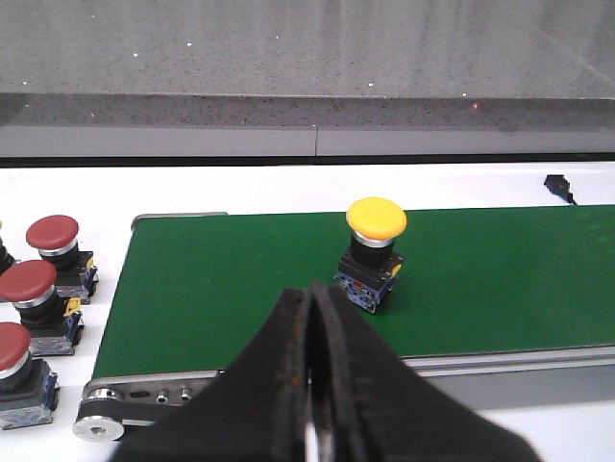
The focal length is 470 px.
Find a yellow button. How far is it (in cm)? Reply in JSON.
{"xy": [375, 217], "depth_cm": 30.3}
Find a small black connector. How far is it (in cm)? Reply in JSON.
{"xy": [555, 183], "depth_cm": 57.3}
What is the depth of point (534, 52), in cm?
67.5
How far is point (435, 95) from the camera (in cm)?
55.0
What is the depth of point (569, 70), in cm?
62.8
